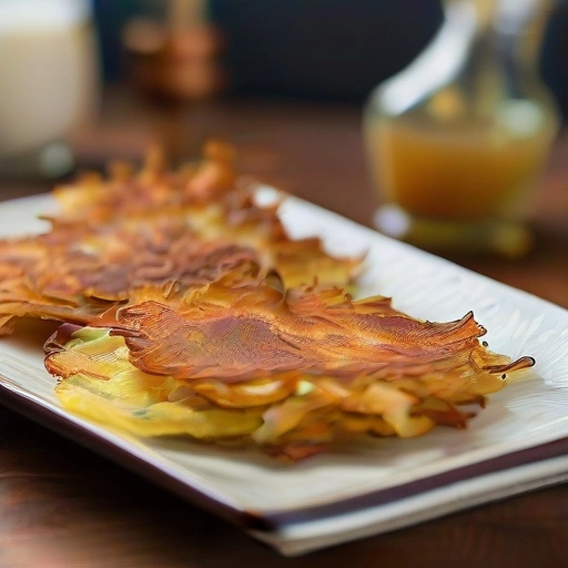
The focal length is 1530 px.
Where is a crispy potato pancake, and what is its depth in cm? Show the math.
Location: (272, 365)
Edges: (46, 358), (528, 365)
Span in the image = √((528 − 46)² + (365 − 358)²) = 482 px
Actual span ≈ 10.5 cm
Distance = focal length × actual span / span in the image = 1530 × 10.5 / 482 = 33.3 cm
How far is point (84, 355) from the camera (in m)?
0.348
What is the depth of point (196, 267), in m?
0.413
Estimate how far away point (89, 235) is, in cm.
43.6
